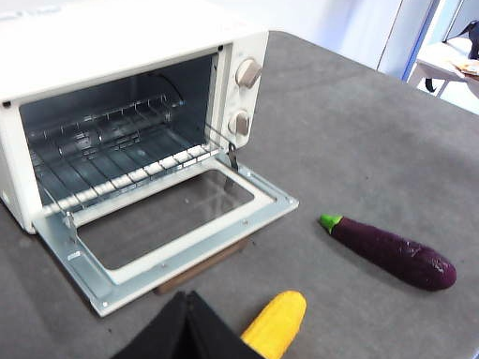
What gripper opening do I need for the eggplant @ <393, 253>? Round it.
The eggplant @ <393, 253> has a width of 4 centimetres.
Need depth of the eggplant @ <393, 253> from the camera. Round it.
The eggplant @ <393, 253> is at a depth of 51 centimetres.
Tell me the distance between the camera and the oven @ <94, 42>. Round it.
The picture puts the oven @ <94, 42> at a depth of 48 centimetres.
